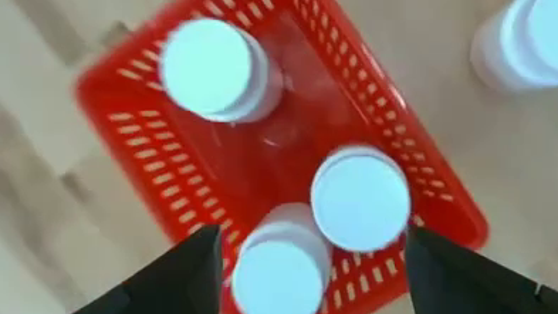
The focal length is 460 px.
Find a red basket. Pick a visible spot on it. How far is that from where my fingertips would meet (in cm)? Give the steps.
Where the fingertips would meet: at (316, 245), depth ≈ 11.0 cm
Red basket: at (215, 171), depth ≈ 25.0 cm
Ahead = object depth - fingertip depth = 25.0 - 11.0 = 14.0 cm
Right of the fingertips ≈ -4.2 cm
Down from the fingertips ≈ -1.6 cm
Distance = sqrt(ahead^2 + right^2 + down^2) = sqrt(14.0^2 + (-4.2)^2 + (-1.6)^2) = 14.7 cm
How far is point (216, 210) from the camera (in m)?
0.239
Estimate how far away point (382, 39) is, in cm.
22.9
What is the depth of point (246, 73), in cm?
16.9
